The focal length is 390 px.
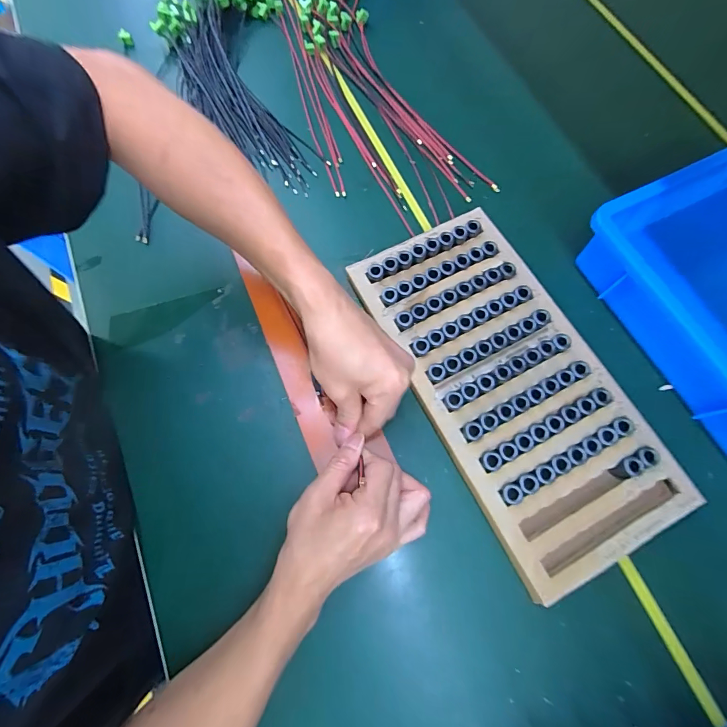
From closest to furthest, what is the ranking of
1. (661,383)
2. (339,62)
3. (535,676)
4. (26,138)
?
(26,138)
(535,676)
(661,383)
(339,62)

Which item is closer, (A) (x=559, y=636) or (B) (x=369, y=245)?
(A) (x=559, y=636)

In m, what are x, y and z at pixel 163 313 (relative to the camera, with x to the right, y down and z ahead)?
(-0.218, -0.055, 0.421)

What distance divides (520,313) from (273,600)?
340mm

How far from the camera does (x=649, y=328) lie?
39.9cm

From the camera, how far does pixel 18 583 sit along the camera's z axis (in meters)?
0.210

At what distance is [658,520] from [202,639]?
0.400 meters

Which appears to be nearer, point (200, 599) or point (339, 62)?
point (200, 599)

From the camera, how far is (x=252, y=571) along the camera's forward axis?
34.9 centimetres

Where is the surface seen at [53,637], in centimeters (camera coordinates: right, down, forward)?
(-18.1, 16.0, 22.5)

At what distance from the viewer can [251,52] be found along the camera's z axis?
0.606m

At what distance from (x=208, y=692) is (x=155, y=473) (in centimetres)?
19.5

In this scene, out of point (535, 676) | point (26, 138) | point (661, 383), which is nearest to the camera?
point (26, 138)

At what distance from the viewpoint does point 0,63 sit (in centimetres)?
22.7

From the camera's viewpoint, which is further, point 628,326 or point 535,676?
point 628,326

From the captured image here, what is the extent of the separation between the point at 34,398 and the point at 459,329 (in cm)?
34.4

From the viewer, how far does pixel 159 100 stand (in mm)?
284

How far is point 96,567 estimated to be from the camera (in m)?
0.278

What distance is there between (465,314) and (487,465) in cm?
14.9

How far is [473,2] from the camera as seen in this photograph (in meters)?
0.608

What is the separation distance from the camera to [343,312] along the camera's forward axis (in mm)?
303

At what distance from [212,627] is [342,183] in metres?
0.480

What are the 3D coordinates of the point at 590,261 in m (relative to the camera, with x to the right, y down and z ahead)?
(0.243, -0.109, 0.413)
